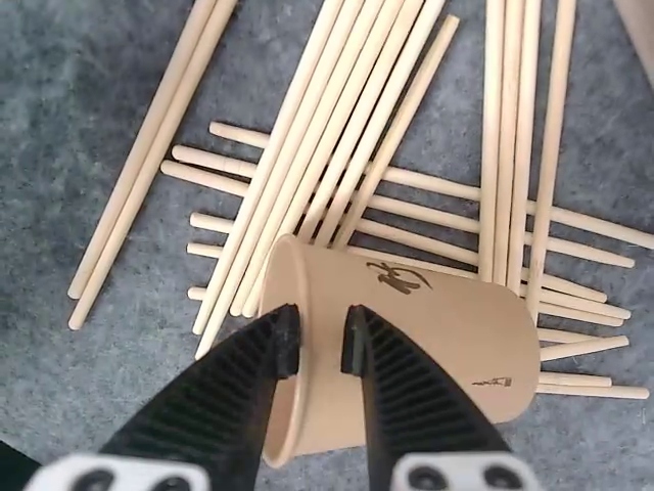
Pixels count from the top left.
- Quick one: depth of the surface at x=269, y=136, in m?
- 0.184 m
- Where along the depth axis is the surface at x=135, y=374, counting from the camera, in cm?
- 23.5 cm
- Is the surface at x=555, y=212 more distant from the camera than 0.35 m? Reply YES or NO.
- NO
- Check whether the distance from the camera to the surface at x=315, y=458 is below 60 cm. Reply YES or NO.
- YES
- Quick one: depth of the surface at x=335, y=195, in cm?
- 19.4 cm
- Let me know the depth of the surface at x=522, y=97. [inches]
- 6.8 in
